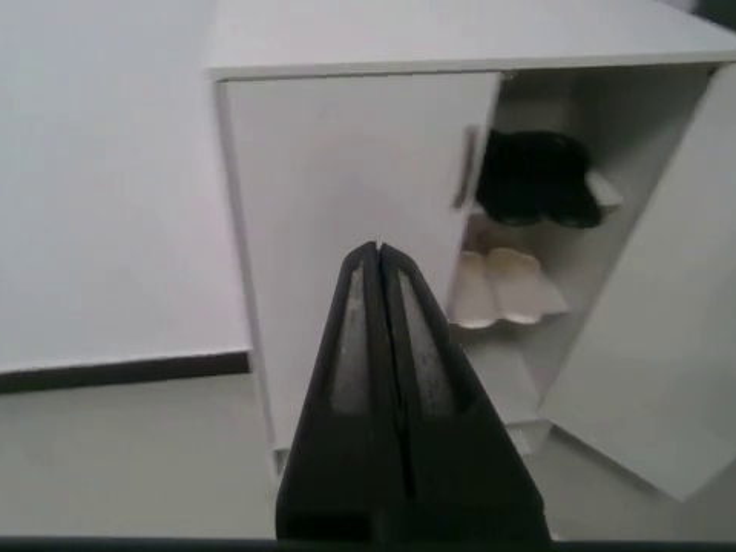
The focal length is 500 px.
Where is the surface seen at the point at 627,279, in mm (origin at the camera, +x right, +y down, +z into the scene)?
(327, 5, 654)

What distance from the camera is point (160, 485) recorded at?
88.1 centimetres

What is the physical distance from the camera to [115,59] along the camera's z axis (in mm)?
613

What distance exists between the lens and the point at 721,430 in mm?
687

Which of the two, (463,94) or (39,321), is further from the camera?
(39,321)

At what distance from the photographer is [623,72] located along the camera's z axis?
63.8 centimetres

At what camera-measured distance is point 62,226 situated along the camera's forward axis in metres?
0.750

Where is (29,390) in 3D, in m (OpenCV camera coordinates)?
(-0.684, 0.231, 0.967)

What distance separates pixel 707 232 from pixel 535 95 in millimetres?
311

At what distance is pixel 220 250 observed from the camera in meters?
0.829

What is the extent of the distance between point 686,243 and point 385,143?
1.244ft

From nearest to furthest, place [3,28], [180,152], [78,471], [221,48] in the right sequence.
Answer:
[221,48]
[3,28]
[180,152]
[78,471]

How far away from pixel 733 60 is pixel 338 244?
404 mm

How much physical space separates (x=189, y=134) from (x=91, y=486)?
65.4 centimetres

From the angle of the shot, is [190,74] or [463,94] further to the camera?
[190,74]

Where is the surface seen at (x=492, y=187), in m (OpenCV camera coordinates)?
(0.153, -0.109, 0.633)

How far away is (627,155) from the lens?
0.640 meters

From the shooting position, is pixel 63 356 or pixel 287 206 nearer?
pixel 287 206

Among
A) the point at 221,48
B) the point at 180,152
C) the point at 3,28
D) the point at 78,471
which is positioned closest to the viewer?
the point at 221,48

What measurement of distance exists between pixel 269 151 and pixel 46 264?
1.889 ft

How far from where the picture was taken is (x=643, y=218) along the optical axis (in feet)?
1.980

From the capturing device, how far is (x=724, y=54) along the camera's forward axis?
466mm

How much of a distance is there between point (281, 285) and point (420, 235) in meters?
0.160
